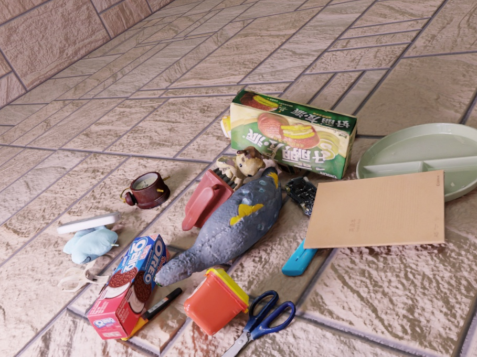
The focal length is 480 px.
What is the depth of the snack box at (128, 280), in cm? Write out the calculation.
Edge pixels: (161, 237), (99, 336)
True size across the view ≈ 20.3 cm
Apparent size = √((161 − 99)² + (336 − 237)²) = 117 px
Depth = focal length × true size / apparent size = 480 × 20.3 / 117 = 83.3 cm
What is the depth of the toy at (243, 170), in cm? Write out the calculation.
Edge pixels: (225, 175), (257, 150)
True size across the view ≈ 8.2 cm
Apparent size = √((257 − 225)² + (175 − 150)²) = 41 px
Depth = focal length × true size / apparent size = 480 × 8.2 / 41 = 96.0 cm
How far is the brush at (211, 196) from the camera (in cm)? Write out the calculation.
Edge pixels: (228, 178), (181, 228)
True size across the view ≈ 13.1 cm
Apparent size = √((228 − 181)² + (228 − 178)²) = 69 px
Depth = focal length × true size / apparent size = 480 × 13.1 / 69 = 91.1 cm
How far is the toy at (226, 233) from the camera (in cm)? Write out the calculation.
Edge pixels: (160, 286), (277, 170)
True size across the view ≈ 29.3 cm
Apparent size = √((277 − 160)² + (286 − 170)²) = 165 px
Depth = focal length × true size / apparent size = 480 × 29.3 / 165 = 85.2 cm
